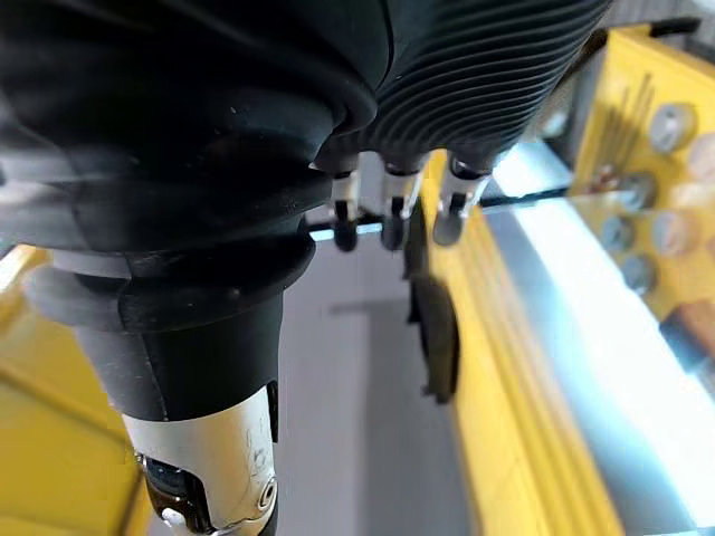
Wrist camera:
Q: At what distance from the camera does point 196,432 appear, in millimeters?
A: 85 mm.
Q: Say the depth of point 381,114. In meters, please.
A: 0.092 m.
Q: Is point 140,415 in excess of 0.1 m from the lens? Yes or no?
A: No.
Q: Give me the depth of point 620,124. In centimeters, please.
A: 70.7 cm.
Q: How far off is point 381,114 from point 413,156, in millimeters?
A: 41 mm.
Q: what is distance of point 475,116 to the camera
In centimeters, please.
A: 9.6 cm.
